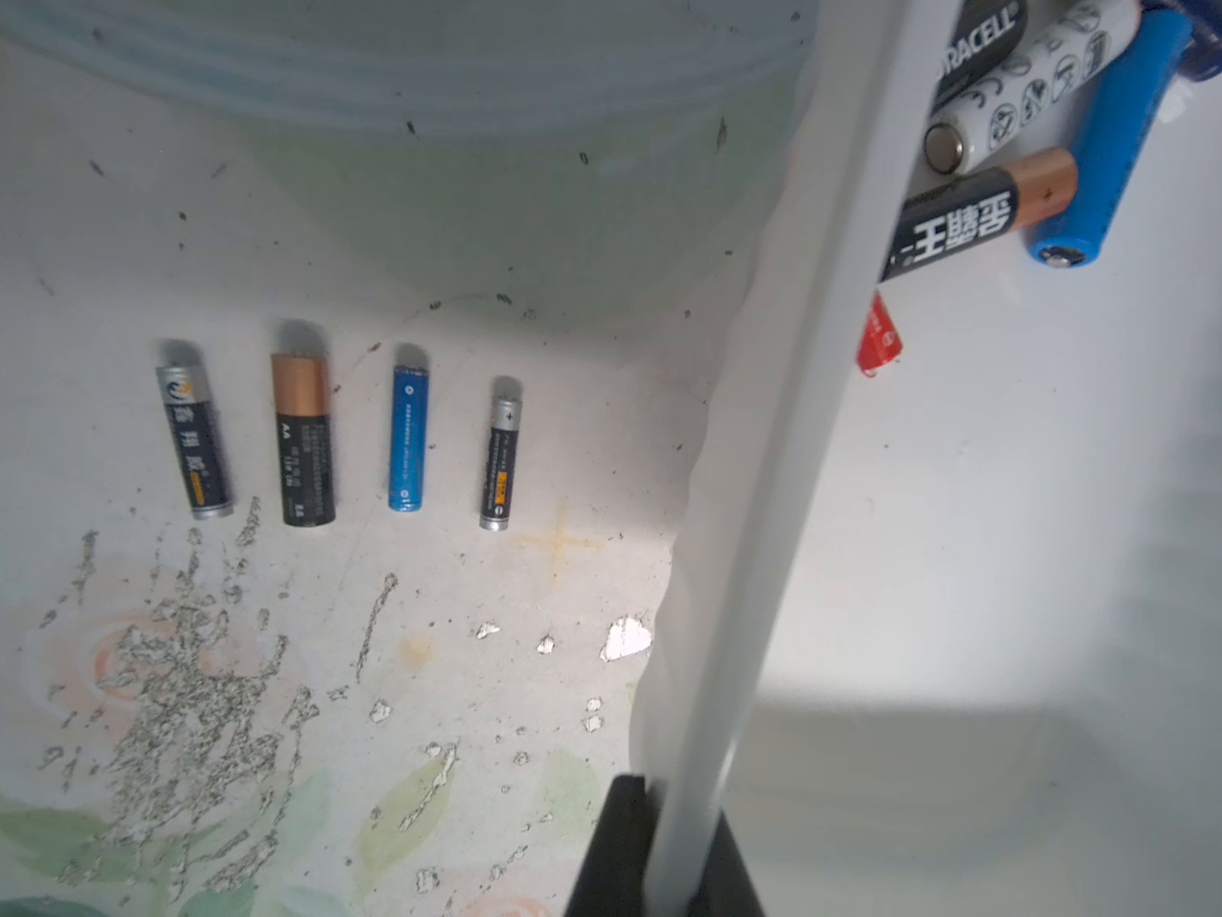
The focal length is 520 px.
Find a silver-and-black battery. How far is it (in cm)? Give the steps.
Position in the image: (507, 407)
Opposite edges: (493, 531), (507, 396)
Span in the image = √((507 − 493)² + (531 − 396)²) = 136 px
Real span ≈ 4.3 cm
Depth = focal length × real span / span in the image = 520 × 4.3 / 136 = 16.4 cm
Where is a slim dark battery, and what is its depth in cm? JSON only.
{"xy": [181, 382], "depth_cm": 14.8}
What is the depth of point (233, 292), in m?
0.152
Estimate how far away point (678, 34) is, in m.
0.163
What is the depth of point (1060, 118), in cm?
16.2
